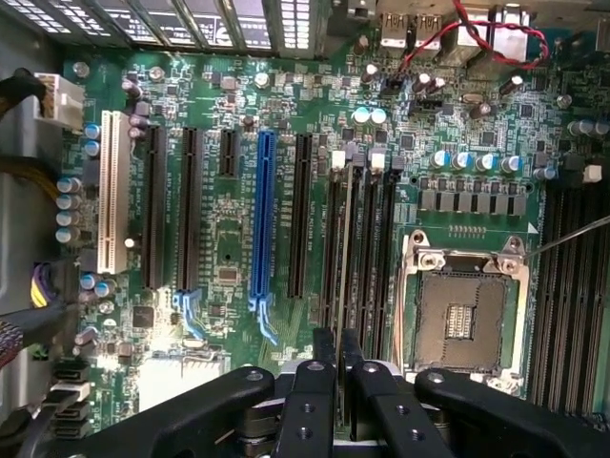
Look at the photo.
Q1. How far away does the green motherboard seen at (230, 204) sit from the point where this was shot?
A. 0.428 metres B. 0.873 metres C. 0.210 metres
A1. C.

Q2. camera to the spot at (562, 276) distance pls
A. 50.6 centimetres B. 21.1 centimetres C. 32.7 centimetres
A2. B.

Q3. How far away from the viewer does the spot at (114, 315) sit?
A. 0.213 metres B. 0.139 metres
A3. A.

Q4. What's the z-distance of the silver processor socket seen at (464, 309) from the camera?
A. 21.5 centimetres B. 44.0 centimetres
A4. A.

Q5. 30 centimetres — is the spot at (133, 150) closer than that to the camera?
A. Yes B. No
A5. A.

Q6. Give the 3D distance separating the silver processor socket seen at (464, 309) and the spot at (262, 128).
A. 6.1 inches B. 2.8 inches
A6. A.

